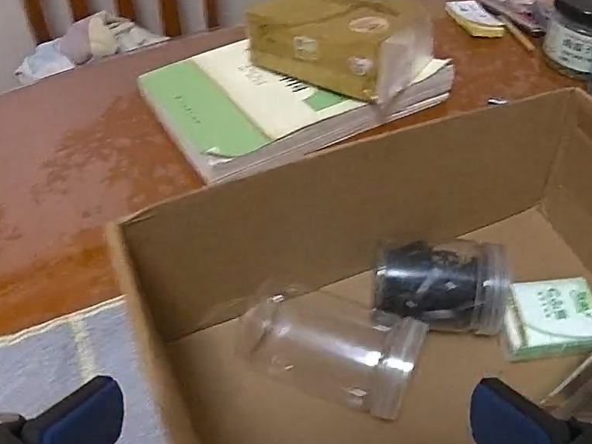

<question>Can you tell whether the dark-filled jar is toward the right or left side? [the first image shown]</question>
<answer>right</answer>
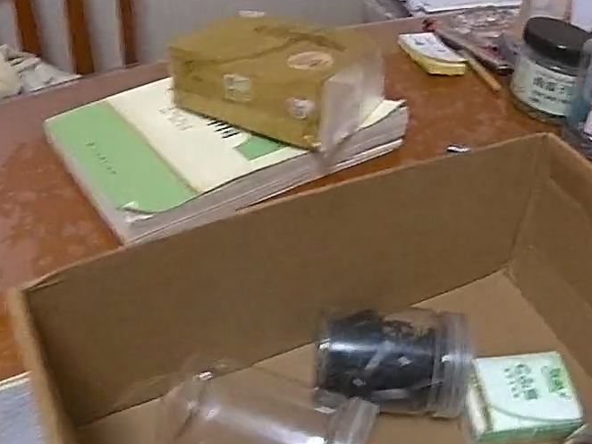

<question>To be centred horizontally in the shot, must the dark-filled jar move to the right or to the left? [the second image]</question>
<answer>left</answer>
